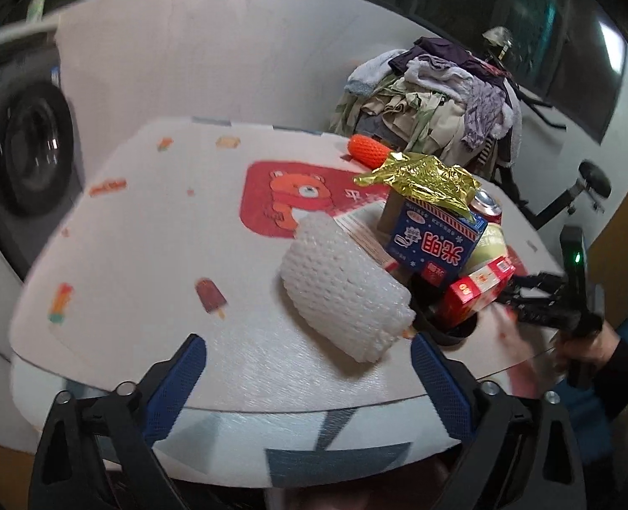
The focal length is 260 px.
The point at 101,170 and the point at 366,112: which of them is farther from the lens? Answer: The point at 366,112.
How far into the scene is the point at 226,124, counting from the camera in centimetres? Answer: 46.5 cm.
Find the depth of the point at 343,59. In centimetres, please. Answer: 91.0 cm.
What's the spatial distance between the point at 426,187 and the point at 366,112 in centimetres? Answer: 89.4 cm.
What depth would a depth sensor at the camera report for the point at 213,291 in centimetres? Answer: 21.5 cm.
